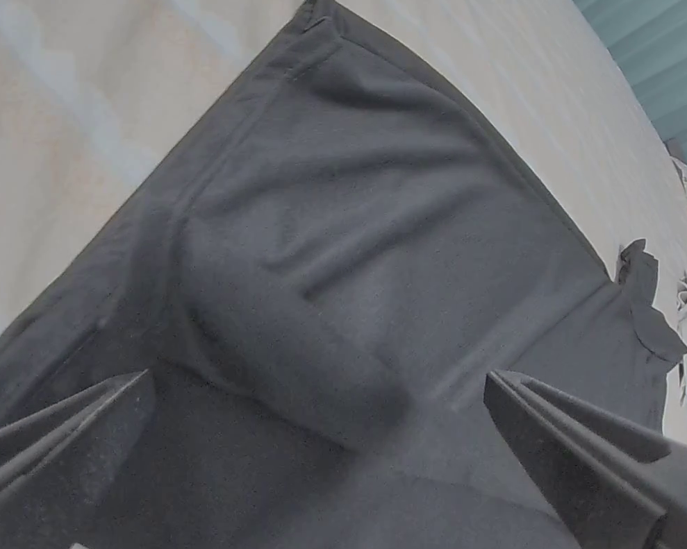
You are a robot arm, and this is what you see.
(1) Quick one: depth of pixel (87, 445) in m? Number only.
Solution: 0.065
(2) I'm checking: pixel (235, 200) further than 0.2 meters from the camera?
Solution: no
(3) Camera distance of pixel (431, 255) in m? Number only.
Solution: 0.182
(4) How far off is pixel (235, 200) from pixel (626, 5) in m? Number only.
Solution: 1.644
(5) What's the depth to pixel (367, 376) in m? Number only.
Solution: 0.148
